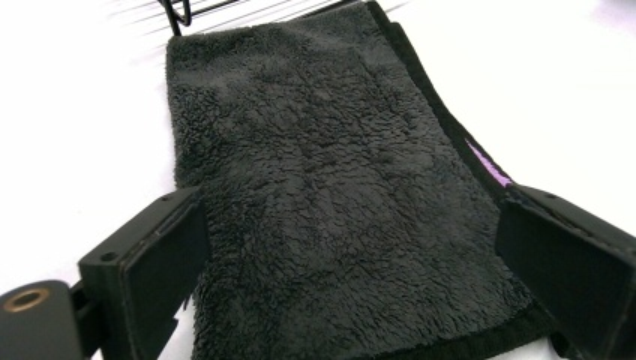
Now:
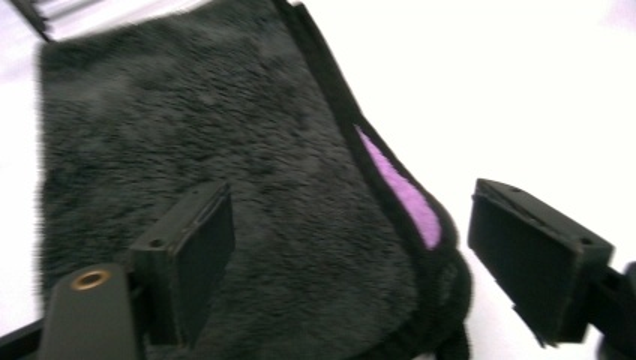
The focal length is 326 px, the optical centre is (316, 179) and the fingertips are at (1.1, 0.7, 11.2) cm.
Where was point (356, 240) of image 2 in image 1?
[475, 226]
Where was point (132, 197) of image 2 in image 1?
[266, 172]
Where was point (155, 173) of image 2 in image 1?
[284, 154]
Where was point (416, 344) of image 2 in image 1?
[533, 329]
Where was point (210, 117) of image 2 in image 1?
[328, 111]
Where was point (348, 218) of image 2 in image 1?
[465, 207]
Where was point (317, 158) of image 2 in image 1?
[428, 153]
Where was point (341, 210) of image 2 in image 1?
[457, 200]
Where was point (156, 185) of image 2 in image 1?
[287, 164]
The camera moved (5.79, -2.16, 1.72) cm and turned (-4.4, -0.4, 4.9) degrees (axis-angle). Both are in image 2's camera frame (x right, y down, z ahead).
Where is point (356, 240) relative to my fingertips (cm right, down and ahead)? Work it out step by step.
In image 1: (475, 226)
Lens distortion: small
Corrected for the turn = (475, 226) rotated by (4.4, 0.4, -4.9) degrees = (479, 187)
Shift in x = 479 - 356 = 123 px
Pixels from centre = 479 - 316 = 163 px
Depth = (focal length × move right - pixels from centre × move ahead) / shift = (326 × 5.79 - 163 × 1.72) / 123 = (1887.54 - 280.36) / 123 = 1607.18 / 123 = 13.1 cm
Right of the camera = (x - centre x) × depth / focal length = (356 - 316) × 13.1 / 326 = 1.6 cm
Down from the camera = (y - centre y) × depth / focal length = (240 - 179) × 13.1 / 326 = 2.5 cm
Offset = (right, down, depth) - fingertips = (1.6, 2.5, 13.1) - (1.1, 0.7, 11.2) = (0.5, 1.8, 1.9) cm
Would closing now pinch that exact spot? no
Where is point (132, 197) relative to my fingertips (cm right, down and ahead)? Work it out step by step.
In image 1: (266, 172)
Lens distortion: small
Corrected for the turn = (266, 172) rotated by (4.4, 0.4, -4.9) degrees = (267, 151)
Shift in x = 267 - 132 = 135 px
Pixels from centre = 267 - 316 = -49 px
Depth = (focal length × move right - pixels from centre × move ahead) / shift = (326 × 5.79 - (-49) × 1.72) / 135 = (1887.54 - (-84.28)) / 135 = 1971.82 / 135 = 14.6 cm
Right of the camera = (x - centre x) × depth / focal length = (132 - 316) × 14.6 / 326 = -8.2 cm
Down from the camera = (y - centre y) × depth / focal length = (197 - 179) × 14.6 / 326 = 0.8 cm
Offset = (right, down, depth) - fingertips = (-8.2, 0.8, 14.6) - (1.1, 0.7, 11.2) = (-9.3, 0.1, 3.4) cm
Would closing now pinch that exact spot? no
